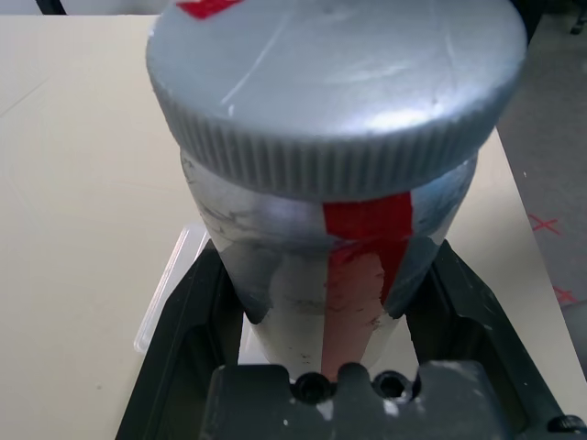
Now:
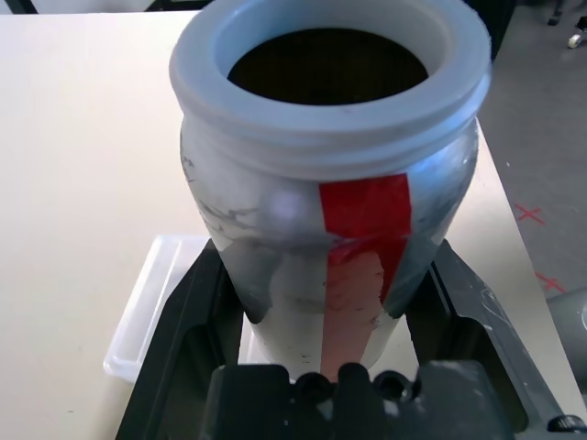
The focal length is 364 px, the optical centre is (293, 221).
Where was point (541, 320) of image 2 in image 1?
[554, 324]
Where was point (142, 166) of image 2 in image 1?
[170, 160]
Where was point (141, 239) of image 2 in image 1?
[169, 229]
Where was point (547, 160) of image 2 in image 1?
[565, 171]
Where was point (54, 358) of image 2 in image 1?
[87, 337]
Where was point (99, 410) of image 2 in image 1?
[128, 386]
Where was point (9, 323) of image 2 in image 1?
[46, 301]
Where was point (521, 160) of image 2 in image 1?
[539, 170]
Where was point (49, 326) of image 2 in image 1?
[82, 307]
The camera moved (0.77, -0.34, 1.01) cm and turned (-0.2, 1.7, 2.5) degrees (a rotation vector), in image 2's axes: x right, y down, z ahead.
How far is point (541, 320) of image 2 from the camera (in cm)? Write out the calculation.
In image 1: (554, 324)
Lens distortion: small
Corrected for the turn = (554, 324) rotated by (0.2, -1.7, -2.5) degrees = (542, 310)
Shift in y = 310 - 320 = -10 px
Pixels from centre = 310 - 221 = 89 px
Depth = (focal length · move down - pixels from centre · move ahead) / shift = (364 · (-0.34) - 89 · 1.01) / (-10) = (-123.76 - 89.89) / (-10) = -213.65 / (-10) = 21.4 cm
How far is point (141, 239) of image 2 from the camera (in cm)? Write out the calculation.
In image 1: (169, 229)
Lens distortion: small
Corrected for the turn = (169, 229) rotated by (0.2, -1.7, -2.5) degrees = (157, 234)
Shift in x = 157 - 141 = 16 px
Pixels from centre = 157 - 293 = -136 px
Depth = (focal length · move right - pixels from centre · move ahead) / shift = (364 · 0.77 - (-136) · 1.01) / 16 = (280.28 - (-137.36)) / 16 = 417.64 / 16 = 26.1 cm
